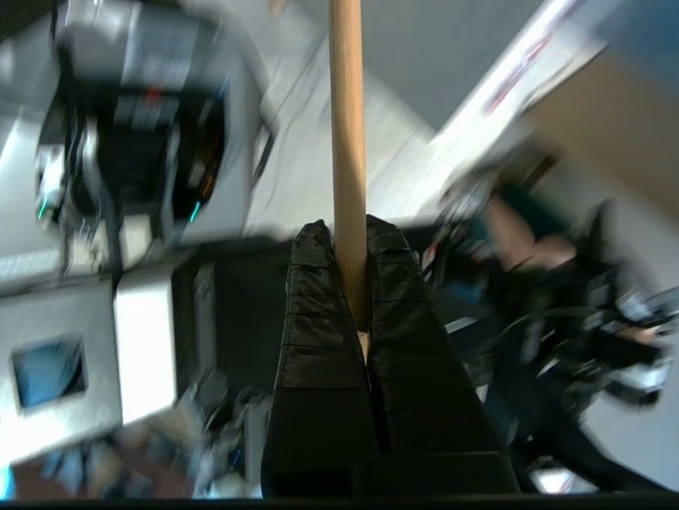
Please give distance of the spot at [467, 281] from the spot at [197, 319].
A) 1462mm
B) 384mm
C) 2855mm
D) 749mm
B)
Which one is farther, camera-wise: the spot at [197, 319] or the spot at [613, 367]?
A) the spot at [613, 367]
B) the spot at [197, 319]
A)
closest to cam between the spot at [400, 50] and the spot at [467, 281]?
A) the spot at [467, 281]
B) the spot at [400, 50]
B)
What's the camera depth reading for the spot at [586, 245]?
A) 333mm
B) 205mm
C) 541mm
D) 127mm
C)
